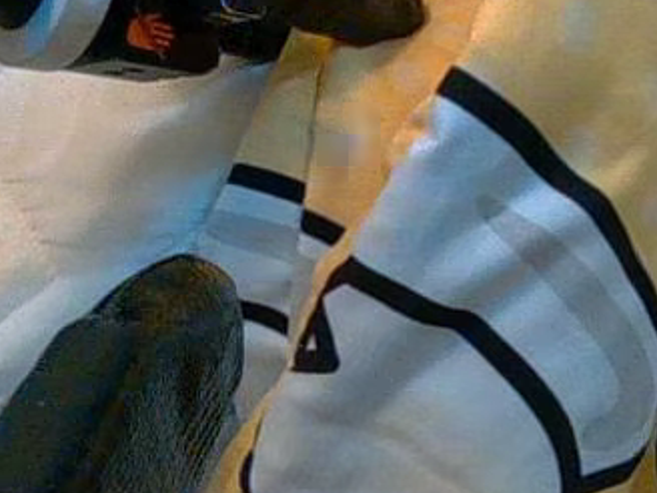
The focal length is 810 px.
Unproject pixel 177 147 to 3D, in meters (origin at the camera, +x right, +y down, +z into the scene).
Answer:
(-0.047, -0.031, 0.260)

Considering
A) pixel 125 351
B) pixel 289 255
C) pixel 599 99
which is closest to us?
pixel 125 351

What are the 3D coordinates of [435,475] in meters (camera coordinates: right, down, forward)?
(0.027, 0.059, 0.208)

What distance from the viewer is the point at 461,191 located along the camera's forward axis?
0.609 ft

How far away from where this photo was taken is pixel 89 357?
7.8 centimetres

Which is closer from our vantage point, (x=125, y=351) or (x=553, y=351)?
(x=125, y=351)

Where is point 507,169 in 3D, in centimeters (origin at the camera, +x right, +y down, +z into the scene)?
(4.1, -1.8, 18.6)

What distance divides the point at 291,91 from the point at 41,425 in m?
0.196

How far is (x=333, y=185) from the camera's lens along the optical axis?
0.804 ft

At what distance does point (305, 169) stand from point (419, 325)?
0.075 m

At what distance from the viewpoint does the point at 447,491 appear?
20.8 cm

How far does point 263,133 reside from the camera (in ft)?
0.827

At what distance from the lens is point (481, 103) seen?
7.00 inches

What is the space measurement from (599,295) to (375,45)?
0.113 metres

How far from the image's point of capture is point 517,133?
0.184 metres

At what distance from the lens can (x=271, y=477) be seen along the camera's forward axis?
0.727 ft

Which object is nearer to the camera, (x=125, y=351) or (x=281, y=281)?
(x=125, y=351)

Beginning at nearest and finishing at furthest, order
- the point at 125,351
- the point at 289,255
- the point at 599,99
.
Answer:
the point at 125,351, the point at 599,99, the point at 289,255

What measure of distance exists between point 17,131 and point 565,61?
18.1 centimetres

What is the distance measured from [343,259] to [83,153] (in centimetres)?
11.3

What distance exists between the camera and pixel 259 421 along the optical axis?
8.86 inches

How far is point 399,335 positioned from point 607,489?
2.92 inches

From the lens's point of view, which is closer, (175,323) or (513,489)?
(175,323)
